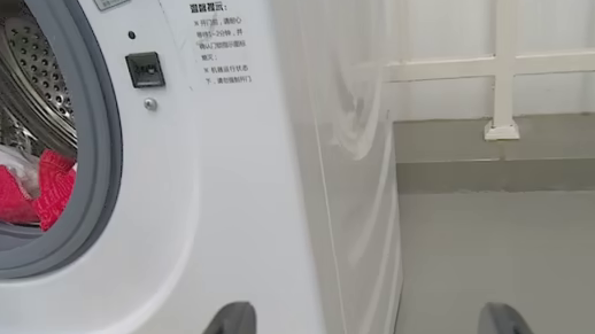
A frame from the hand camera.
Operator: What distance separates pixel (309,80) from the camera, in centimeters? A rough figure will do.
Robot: approximately 41 cm
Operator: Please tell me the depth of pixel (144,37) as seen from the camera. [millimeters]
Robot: approximately 386 mm
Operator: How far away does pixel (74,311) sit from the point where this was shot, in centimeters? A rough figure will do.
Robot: approximately 52 cm
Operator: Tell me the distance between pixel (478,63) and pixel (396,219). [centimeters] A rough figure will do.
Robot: approximately 48 cm
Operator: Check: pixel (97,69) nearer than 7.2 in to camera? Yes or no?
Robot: no
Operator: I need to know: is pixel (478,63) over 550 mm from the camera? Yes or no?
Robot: yes
